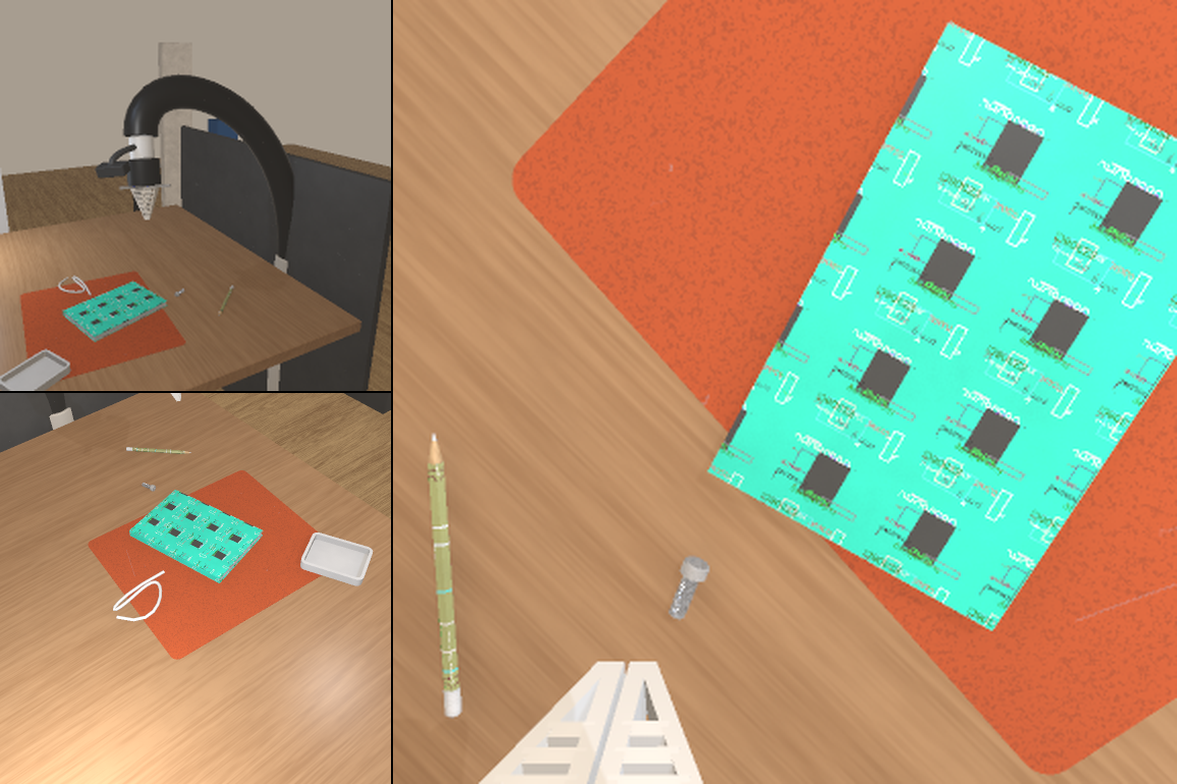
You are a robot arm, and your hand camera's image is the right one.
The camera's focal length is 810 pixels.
Compute the depth of the bolt at (687,585) in camera coordinates. Use a full sentence.
Answer:
The bolt at (687,585) sits 14.4 inches from the camera.
Can you tell how far the spot at pixel (727,380) is from the camera? Use a full sentence.
Answer:
The camera is separated from the spot at pixel (727,380) by 14.0 inches.
In this image, which is closer: the pencil at (445,580) or the book at (985,323)? Use a full sentence.
Answer:
The pencil at (445,580) and the book at (985,323) differ in depth, and the closer of them is the book.
Quick one: depth of the spot at pixel (396,211)? Use a full sentence.
Answer:
The distance between the lens and the spot at pixel (396,211) is 14.2 inches.
How far does the spot at pixel (1004,564) lie from the point of view of this shot? Use a full sentence.
Answer:
The picture puts the spot at pixel (1004,564) at a depth of 13.5 inches.
Can you tell how far the spot at pixel (997,752) is from the camera? Use a full sentence.
Answer:
The picture puts the spot at pixel (997,752) at a depth of 14.6 inches.
